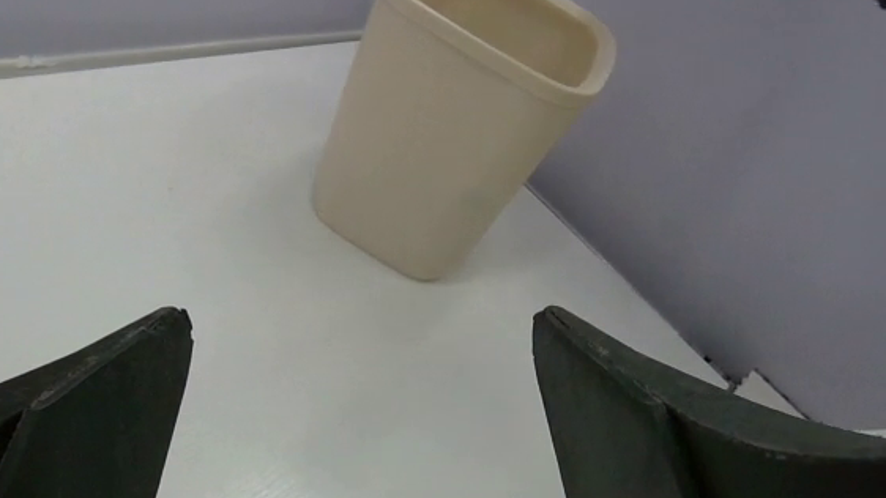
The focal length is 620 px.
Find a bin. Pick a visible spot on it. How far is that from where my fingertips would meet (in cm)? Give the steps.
Where the fingertips would meet: at (361, 314), depth ≈ 14.9 cm
Bin: at (445, 128), depth ≈ 51.7 cm
Forward = object depth − fingertip depth = 51.7 − 14.9 = 36.8 cm
Right of the fingertips ≈ 5.6 cm
Down from the fingertips ≈ -11.5 cm
Distance = √(forward² + right² + down²) = √(36.8² + 5.6² + (-11.5)²) = 39.0 cm
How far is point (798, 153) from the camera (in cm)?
67.0
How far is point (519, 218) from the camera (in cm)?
80.0
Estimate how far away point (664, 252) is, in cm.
80.9
